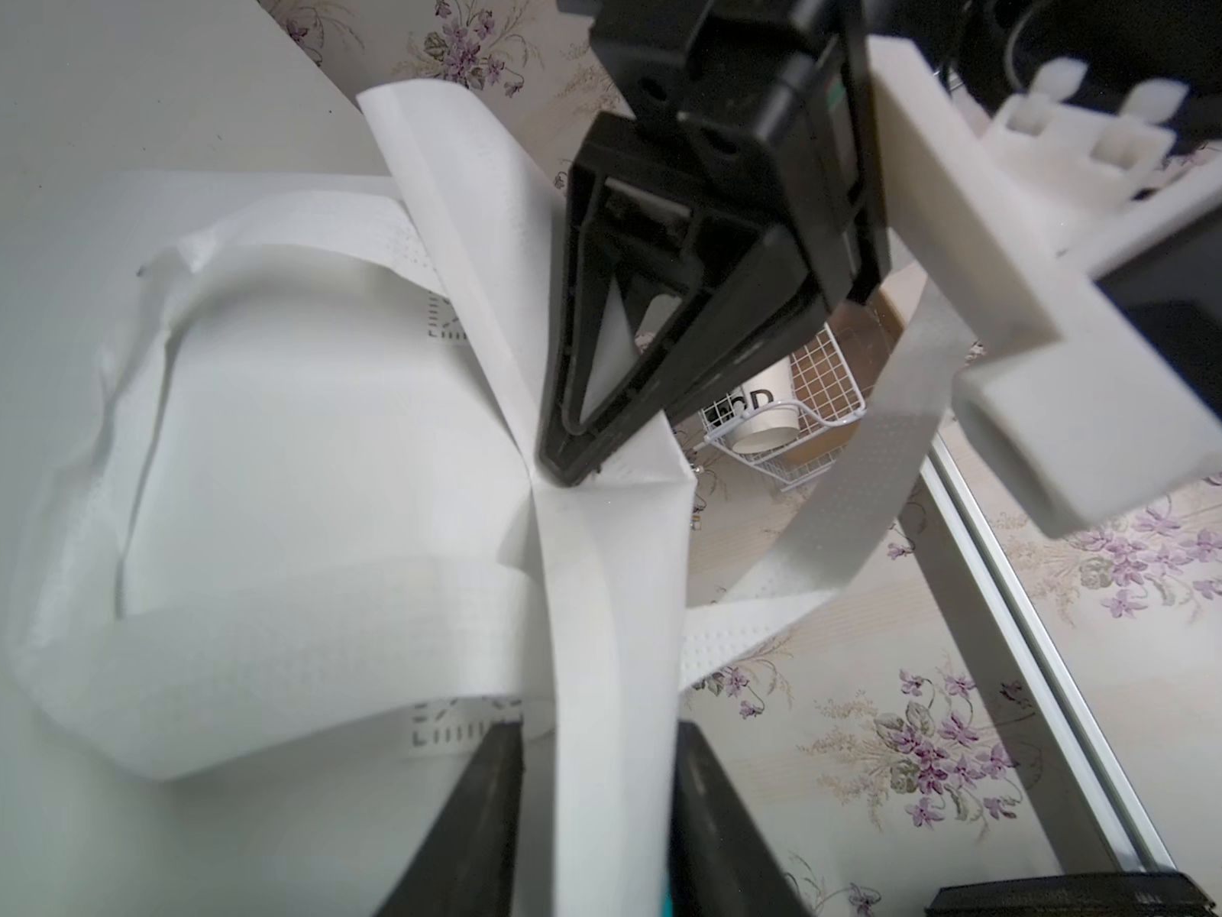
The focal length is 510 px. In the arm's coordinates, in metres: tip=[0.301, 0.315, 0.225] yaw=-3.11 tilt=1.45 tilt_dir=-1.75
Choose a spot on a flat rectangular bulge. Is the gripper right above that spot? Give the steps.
Flat rectangular bulge: at (291, 445)
Going straight down, the gripper lands at: (588, 749)
Gap right in the image: about -0.054 m
Gap up in the image: about 0.061 m
Image right, in the arm's axes = (cos(yaw), sin(yaw)) = (cos(-3.11), sin(-3.11)) = (-1.000, -0.032)
Image up, in the arm's axes = (-sin(yaw), cos(yaw)) = (0.032, -1.000)
Move = gap right * image right + gap up * image up = -0.054 * (-1.000, -0.032) + 0.061 * (0.032, -1.000) = (0.056, -0.059) m
Goal = tip + move = (0.301, 0.315) + (0.056, -0.059) = (0.357, 0.256) m
Length of the move = sqrt(0.056^2 + (-0.059)^2) = 0.081 m
Lined up (within 0.02 m)? 0.081 >= 0.02, so no
